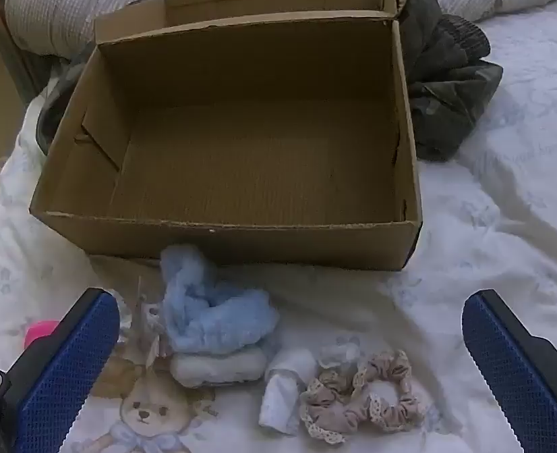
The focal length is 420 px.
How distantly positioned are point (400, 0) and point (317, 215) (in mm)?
198

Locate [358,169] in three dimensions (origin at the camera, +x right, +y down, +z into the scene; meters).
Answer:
(0.072, -0.050, 0.365)

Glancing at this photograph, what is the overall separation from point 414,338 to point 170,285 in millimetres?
164

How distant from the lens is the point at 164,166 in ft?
1.32

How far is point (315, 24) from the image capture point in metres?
0.32

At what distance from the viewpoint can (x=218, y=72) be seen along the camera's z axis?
0.38m

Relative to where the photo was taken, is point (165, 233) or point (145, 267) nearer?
point (165, 233)

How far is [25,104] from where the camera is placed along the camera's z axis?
0.67m

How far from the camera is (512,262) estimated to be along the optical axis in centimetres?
28.9

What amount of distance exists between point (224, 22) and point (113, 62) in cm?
12.7

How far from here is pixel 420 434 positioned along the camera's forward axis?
0.765 feet

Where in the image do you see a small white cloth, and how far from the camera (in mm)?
(287, 390), 249 mm

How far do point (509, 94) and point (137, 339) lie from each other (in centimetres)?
46.8

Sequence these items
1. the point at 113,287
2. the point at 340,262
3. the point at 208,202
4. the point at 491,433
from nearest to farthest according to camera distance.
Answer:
the point at 491,433, the point at 340,262, the point at 113,287, the point at 208,202

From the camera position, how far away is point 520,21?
562 mm

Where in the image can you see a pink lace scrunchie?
(365, 393)

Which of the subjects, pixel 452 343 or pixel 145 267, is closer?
pixel 452 343

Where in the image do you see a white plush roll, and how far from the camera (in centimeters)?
(218, 368), 25.6 centimeters

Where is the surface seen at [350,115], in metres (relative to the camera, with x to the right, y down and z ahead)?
(0.071, -0.108, 0.390)

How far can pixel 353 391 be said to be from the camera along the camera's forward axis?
258 millimetres
